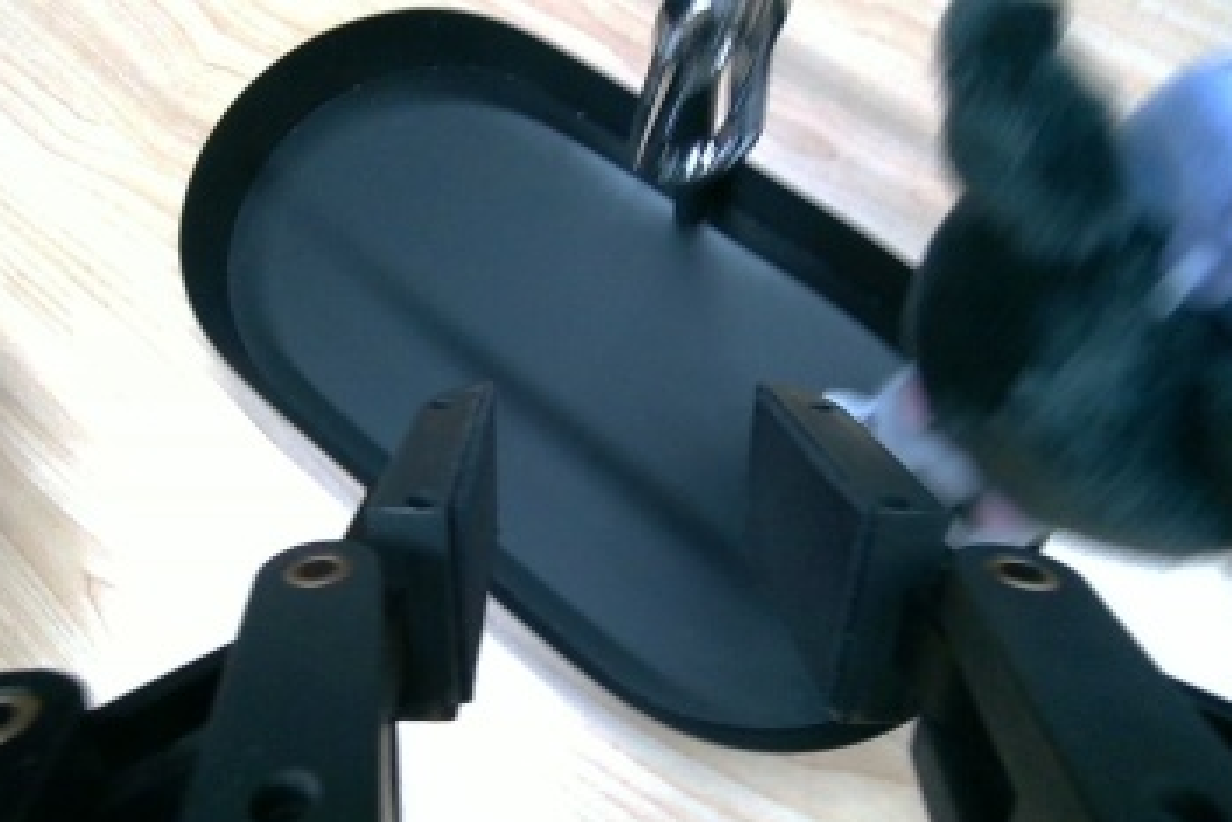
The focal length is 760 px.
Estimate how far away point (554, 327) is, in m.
0.265
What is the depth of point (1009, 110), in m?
0.111
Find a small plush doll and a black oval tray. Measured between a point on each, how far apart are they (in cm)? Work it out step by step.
Small plush doll: pixel (1090, 411), depth ≈ 12.1 cm
Black oval tray: pixel (432, 243), depth ≈ 27.8 cm
Gap in the image plane ≈ 14.6 cm
Depth gap = 27.8 - 12.1 = 15.7 cm
Distance = sqrt(gap in the image plane^2 + depth gap^2) = sqrt(14.6^2 + 15.7^2) = 21.4 cm
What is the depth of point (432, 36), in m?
0.279
